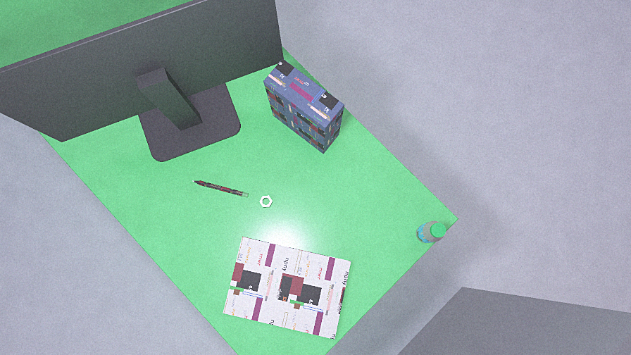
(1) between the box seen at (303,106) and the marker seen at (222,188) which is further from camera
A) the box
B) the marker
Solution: B
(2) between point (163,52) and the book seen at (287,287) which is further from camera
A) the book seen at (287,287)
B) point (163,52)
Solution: A
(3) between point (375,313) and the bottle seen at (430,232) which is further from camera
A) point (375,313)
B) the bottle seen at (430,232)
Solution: A
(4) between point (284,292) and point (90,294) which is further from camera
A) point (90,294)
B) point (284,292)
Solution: A
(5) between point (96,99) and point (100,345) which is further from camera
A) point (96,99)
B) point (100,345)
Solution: B
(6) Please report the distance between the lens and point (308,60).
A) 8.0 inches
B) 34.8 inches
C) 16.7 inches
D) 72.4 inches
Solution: D
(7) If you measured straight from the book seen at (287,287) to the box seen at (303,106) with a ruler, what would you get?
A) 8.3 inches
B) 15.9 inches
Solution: B
